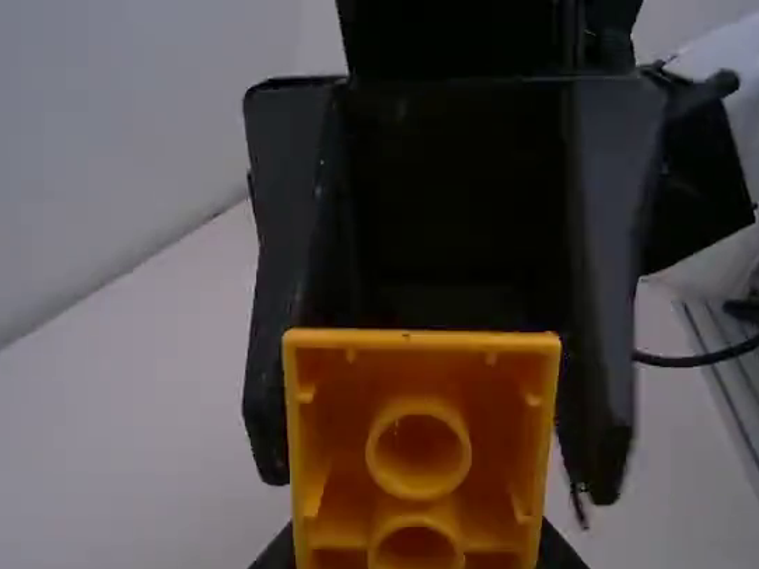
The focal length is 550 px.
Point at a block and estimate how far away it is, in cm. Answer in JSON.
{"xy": [419, 379], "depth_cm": 6.6}
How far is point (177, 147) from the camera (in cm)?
61.3
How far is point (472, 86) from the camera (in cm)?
11.3
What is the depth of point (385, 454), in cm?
7.0
